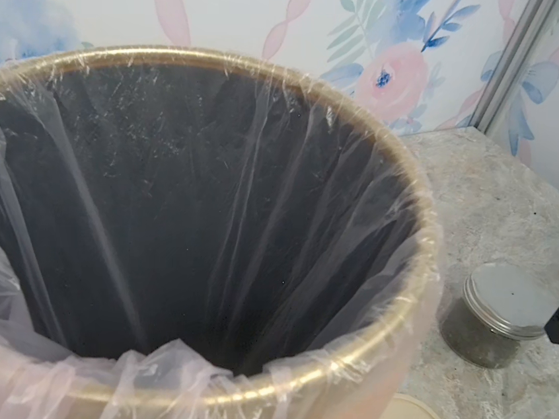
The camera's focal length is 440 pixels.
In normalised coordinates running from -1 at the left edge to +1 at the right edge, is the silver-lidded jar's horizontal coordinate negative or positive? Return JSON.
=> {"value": "positive"}
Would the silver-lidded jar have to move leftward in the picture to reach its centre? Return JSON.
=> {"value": "yes"}
